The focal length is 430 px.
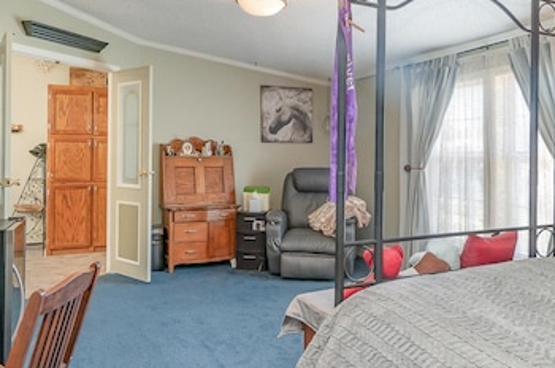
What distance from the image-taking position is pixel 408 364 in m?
1.28

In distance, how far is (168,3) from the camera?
11.7ft

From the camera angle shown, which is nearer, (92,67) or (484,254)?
(484,254)

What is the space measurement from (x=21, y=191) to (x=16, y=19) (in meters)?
3.16

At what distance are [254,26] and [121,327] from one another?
2.79 metres

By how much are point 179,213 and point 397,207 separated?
7.92ft

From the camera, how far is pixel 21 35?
3.57 meters

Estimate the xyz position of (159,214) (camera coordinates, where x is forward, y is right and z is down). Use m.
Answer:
(4.98, -1.38, 0.35)

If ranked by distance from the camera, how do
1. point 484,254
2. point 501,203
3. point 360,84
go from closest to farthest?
point 484,254
point 501,203
point 360,84

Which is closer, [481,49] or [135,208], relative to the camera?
[481,49]

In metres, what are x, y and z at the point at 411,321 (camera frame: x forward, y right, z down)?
(1.40, 0.43, 0.44)

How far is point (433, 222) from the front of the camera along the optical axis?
13.8 ft

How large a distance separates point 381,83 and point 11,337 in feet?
7.95

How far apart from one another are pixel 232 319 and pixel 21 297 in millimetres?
1458

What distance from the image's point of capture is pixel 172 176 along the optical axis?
4.88 metres

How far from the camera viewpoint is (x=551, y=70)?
3024 mm

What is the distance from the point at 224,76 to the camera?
5.34 metres

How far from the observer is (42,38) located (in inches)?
146

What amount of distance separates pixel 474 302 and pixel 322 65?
394 centimetres

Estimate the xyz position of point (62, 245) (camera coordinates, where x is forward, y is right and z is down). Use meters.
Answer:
(5.65, -2.84, 0.79)

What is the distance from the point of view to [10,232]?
2291 mm

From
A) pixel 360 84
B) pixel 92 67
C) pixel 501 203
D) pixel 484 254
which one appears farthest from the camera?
pixel 360 84
